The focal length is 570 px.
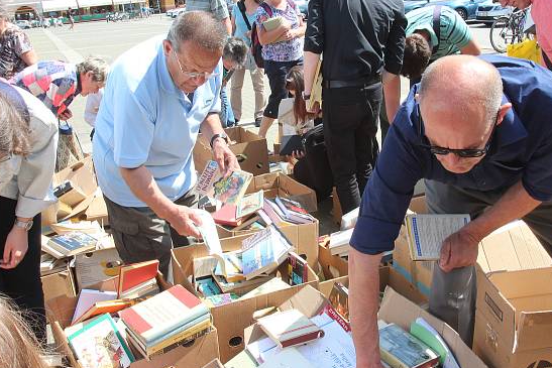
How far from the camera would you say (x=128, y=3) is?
65.5m

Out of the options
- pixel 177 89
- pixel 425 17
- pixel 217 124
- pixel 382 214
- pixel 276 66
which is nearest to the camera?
pixel 382 214

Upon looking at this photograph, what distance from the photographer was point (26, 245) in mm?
2527

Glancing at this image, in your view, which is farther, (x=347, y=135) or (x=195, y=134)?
(x=347, y=135)

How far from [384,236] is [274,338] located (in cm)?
63

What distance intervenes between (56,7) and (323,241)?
6637cm

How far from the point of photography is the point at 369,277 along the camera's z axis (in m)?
1.73

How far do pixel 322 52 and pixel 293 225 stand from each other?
1131 millimetres

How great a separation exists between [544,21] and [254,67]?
485cm

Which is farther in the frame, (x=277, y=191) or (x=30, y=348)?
(x=277, y=191)

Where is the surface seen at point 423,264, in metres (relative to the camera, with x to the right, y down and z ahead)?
(0.67, 0.37, 2.56)

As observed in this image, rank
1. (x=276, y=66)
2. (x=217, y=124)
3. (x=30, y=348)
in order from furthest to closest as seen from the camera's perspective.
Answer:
1. (x=276, y=66)
2. (x=217, y=124)
3. (x=30, y=348)

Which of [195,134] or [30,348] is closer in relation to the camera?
[30,348]

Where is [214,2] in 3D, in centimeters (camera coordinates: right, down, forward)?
(-69, -204, 634)

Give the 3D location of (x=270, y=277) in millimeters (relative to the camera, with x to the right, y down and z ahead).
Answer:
(-23, 463, 2830)

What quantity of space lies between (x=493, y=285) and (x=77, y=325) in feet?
5.30

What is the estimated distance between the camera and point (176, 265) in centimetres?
267

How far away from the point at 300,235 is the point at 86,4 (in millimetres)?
67131

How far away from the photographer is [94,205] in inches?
162

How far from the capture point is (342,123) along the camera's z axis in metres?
3.46

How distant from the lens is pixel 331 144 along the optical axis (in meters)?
3.55

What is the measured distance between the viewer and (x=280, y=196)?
399 centimetres

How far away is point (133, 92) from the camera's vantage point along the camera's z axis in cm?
220
